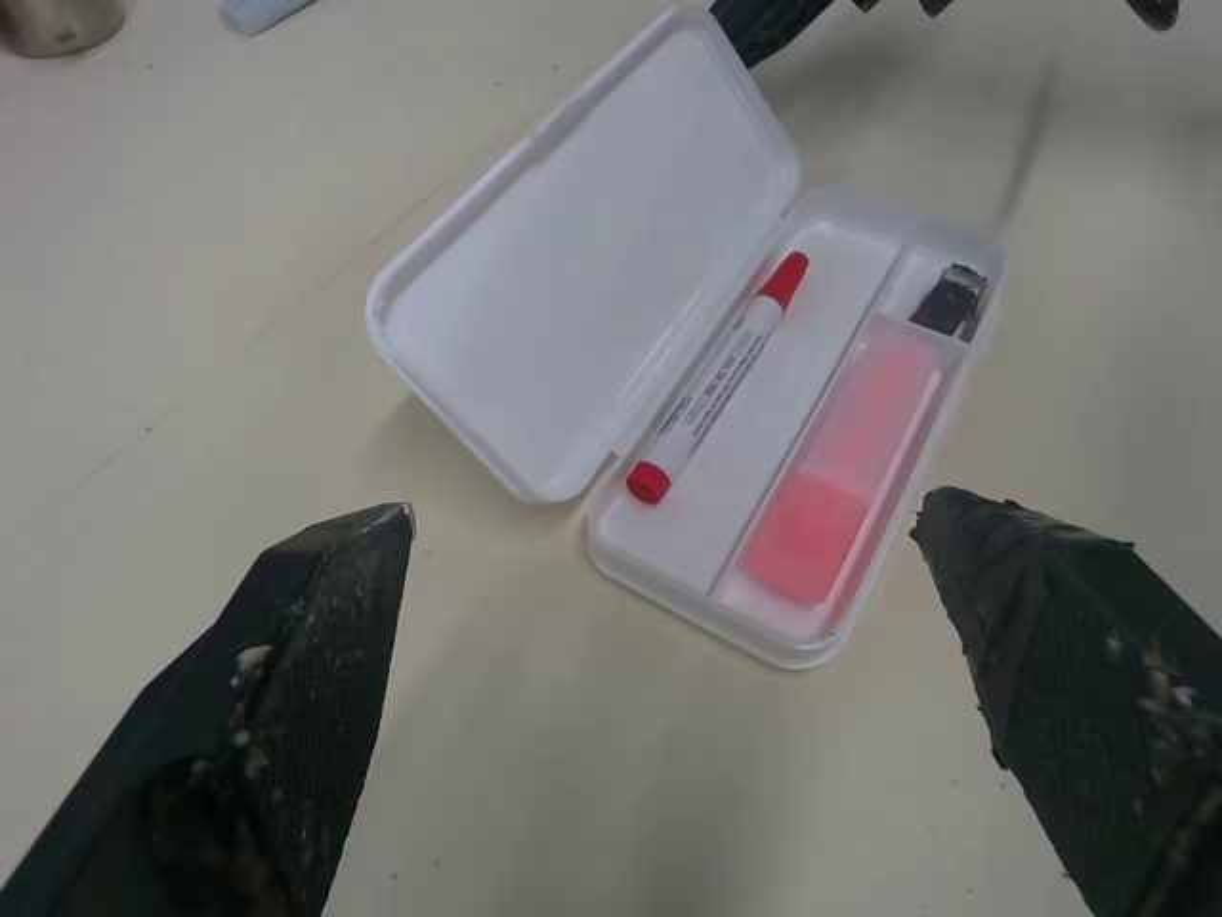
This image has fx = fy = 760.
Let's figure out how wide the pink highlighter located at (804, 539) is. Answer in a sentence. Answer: A gripper closing on the pink highlighter located at (804, 539) needs an opening of about 2.7 cm.
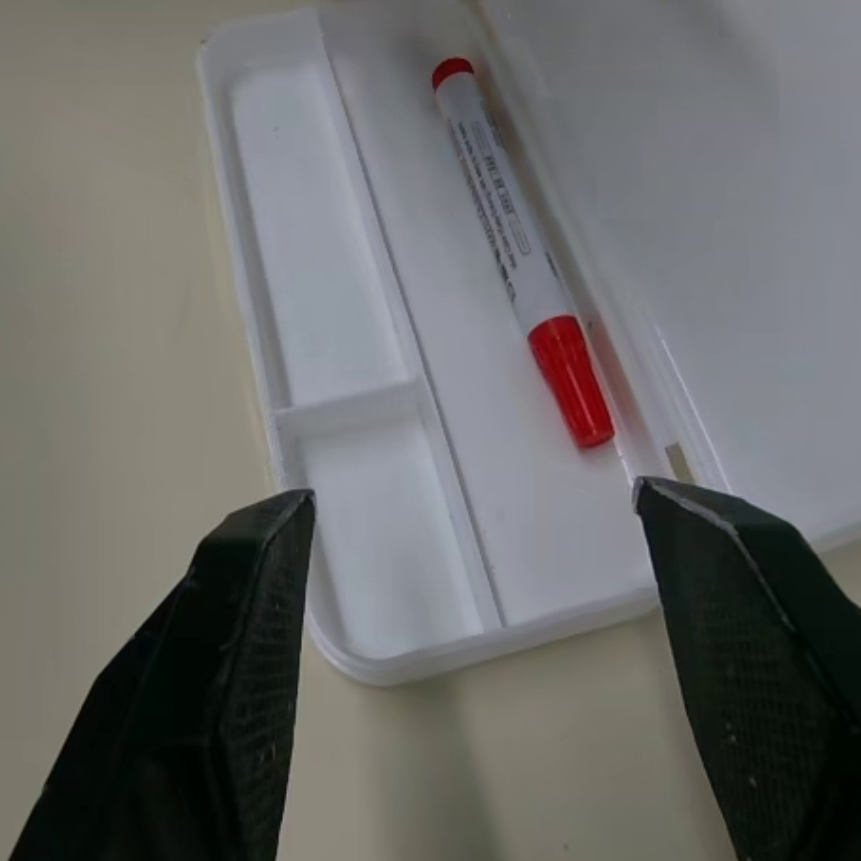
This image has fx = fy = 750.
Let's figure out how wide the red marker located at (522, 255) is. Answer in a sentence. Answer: A gripper closing on the red marker located at (522, 255) needs an opening of about 1.3 cm.
